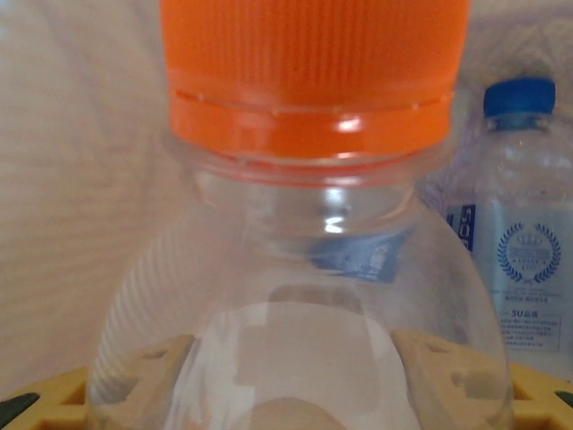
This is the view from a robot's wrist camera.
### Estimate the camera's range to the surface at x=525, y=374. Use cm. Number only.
6.9

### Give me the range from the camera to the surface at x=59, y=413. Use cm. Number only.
6.0

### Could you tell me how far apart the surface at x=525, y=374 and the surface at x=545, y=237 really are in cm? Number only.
14.5

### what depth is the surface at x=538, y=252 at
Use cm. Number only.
18.6

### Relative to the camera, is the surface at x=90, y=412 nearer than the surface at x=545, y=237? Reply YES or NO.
YES

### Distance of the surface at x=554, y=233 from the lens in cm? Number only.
18.5

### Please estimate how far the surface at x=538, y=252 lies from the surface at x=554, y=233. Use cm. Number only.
1.2

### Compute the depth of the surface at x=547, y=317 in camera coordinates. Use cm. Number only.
18.6

